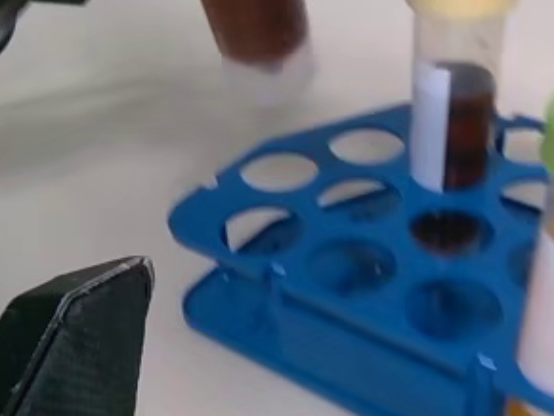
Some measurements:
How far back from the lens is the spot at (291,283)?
0.221 m
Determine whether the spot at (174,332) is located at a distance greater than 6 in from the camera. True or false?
true
